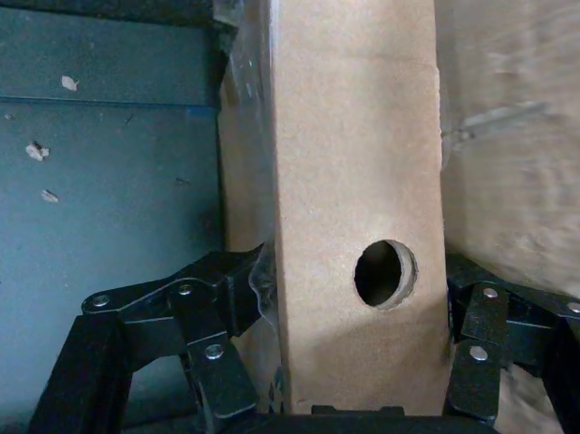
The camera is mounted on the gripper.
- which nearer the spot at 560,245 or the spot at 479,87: the spot at 560,245
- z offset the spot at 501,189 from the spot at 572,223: 2 cm
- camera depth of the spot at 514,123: 13 cm
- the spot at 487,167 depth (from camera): 14 cm
